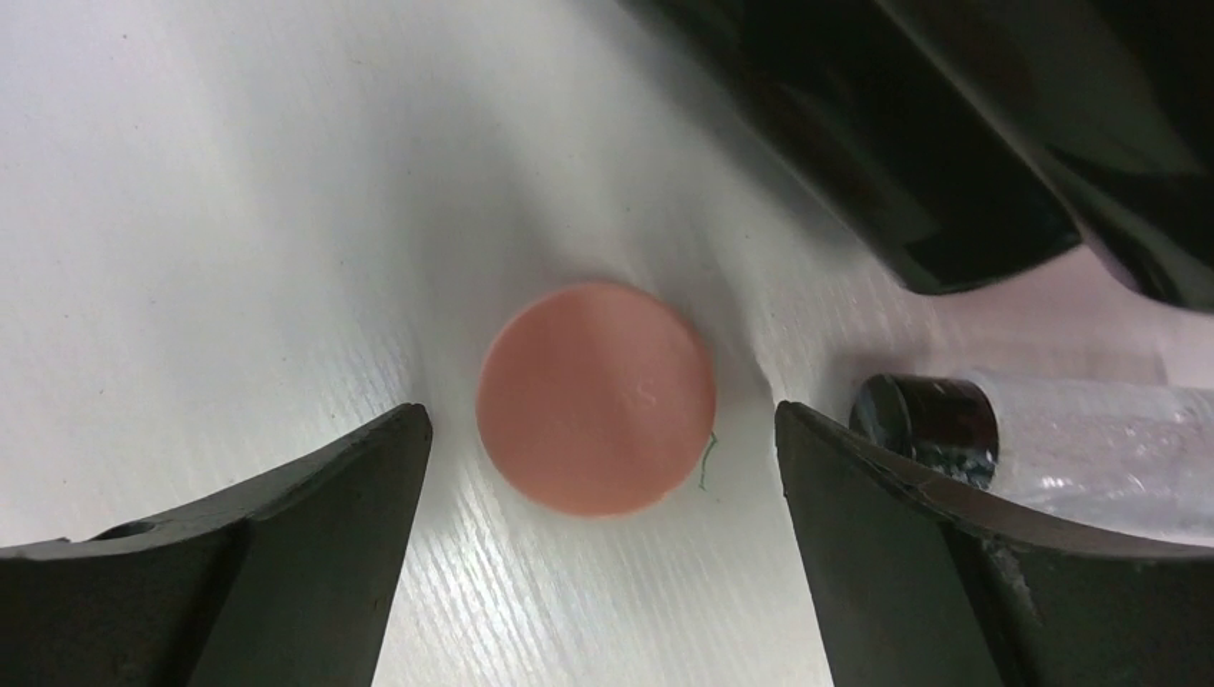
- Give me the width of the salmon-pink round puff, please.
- About 5.4 cm.
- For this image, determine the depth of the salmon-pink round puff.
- About 13.9 cm from the camera.
